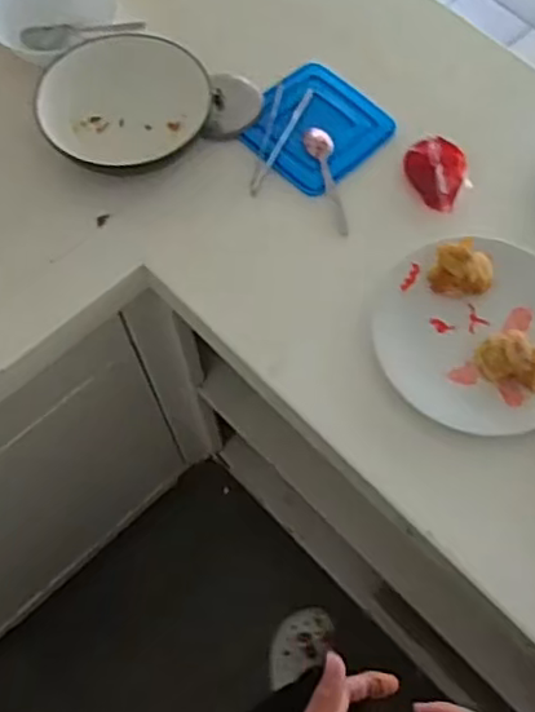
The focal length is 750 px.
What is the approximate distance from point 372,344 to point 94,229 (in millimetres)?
305

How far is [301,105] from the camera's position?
0.814 meters

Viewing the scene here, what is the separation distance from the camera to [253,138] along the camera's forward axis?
0.795 metres

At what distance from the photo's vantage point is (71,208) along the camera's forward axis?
77.8 cm

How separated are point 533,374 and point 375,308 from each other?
156mm

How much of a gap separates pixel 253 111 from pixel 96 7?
232 millimetres

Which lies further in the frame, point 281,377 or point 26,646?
point 26,646

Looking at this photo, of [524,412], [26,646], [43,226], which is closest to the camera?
[524,412]

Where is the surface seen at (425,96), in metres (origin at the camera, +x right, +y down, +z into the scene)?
(0.182, -0.298, 0.844)

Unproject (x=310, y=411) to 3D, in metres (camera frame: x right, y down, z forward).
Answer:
(0.042, 0.051, 0.705)

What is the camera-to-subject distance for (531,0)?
1.947 meters

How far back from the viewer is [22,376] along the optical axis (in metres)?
0.741

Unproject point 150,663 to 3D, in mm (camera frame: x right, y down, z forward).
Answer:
(-210, 561, 1412)

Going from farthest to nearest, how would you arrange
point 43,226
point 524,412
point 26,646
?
point 26,646
point 43,226
point 524,412

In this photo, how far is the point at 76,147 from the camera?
31.04 inches

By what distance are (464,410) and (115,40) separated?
52.8 centimetres

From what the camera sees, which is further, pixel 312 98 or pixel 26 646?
pixel 26 646

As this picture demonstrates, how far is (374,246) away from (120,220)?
0.845ft

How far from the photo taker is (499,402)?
26.36 inches

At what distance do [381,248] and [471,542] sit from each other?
290 mm

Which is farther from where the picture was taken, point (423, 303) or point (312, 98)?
point (312, 98)

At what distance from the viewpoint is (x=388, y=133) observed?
80.4cm

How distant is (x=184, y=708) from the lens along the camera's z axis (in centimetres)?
140.9
